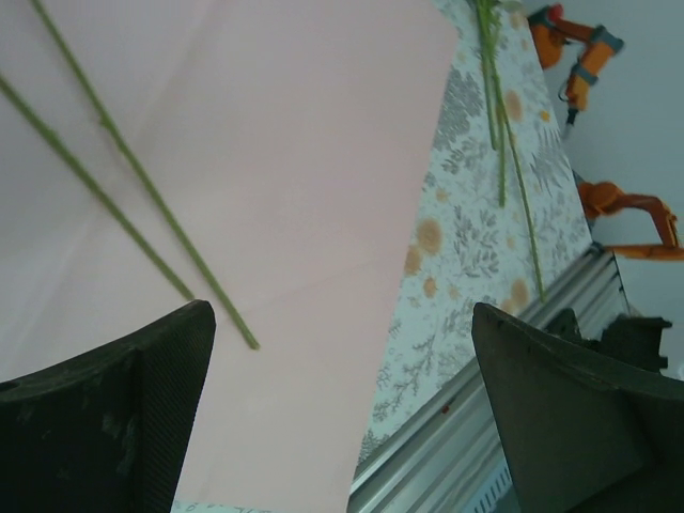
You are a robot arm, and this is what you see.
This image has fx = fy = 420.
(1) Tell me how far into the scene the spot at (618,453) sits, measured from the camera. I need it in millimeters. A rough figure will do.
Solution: ~69 millimetres
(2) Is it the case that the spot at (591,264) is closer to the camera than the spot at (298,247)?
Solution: No
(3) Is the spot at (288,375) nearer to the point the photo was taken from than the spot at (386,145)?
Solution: Yes
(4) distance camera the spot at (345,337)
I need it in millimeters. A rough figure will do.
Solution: ~368 millimetres
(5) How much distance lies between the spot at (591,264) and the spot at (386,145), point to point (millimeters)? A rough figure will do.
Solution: ~472 millimetres
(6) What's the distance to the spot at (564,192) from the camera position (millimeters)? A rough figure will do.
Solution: ~653 millimetres
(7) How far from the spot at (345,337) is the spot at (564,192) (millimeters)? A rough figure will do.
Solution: ~483 millimetres
